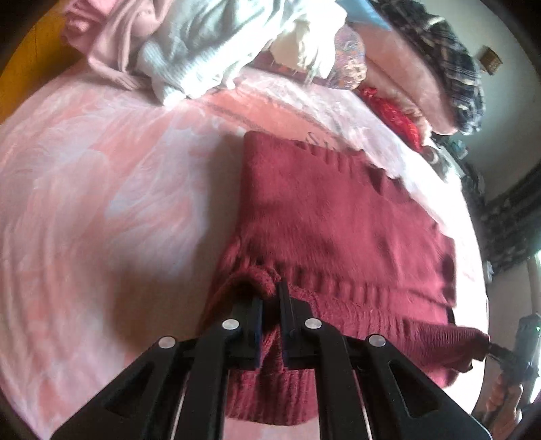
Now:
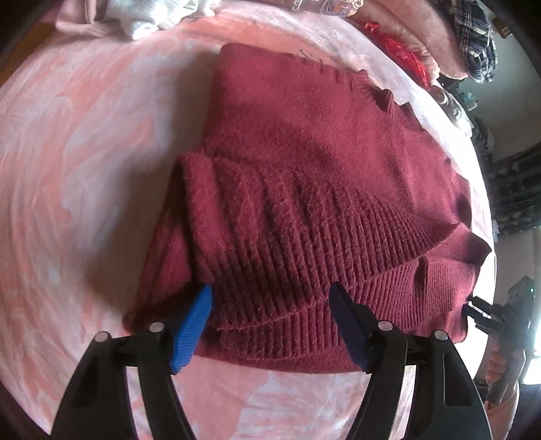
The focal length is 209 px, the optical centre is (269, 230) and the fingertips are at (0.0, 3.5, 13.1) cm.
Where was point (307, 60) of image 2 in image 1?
[315, 148]
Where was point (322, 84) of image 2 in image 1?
[327, 175]
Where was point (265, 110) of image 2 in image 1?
[284, 207]
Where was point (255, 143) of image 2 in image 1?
[277, 238]
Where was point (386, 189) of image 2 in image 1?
[377, 267]
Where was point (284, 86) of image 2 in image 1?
[298, 181]
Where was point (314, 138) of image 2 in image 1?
[321, 230]
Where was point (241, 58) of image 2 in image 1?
[263, 151]
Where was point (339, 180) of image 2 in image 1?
[340, 265]
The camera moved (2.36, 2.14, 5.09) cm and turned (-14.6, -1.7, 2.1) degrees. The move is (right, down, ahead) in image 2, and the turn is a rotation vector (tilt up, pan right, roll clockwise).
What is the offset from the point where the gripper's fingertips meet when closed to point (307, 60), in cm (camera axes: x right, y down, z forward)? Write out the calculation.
In image 1: (315, 148)
Lens distortion: too large to triangulate
Depth ≈ 19.8 cm
Right of the camera ≈ 4.8 cm
Down from the camera ≈ -21.6 cm
From the fingertips = (right, down, depth) − fingertips = (4.8, -21.6, 19.8) − (0.0, 3.5, 13.1) = (4.8, -25.1, 6.7) cm
Is that point where the fingertips would close? no
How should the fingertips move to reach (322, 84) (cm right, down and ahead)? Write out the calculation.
In image 1: (327, 175)
Lens distortion: too large to triangulate
Depth ≈ 18.3 cm
Right of the camera ≈ 5.8 cm
Down from the camera ≈ -16.0 cm
From the fingertips = (right, down, depth) − fingertips = (5.8, -16.0, 18.3) − (0.0, 3.5, 13.1) = (5.8, -19.5, 5.2) cm
Is that point where the fingertips would close? no
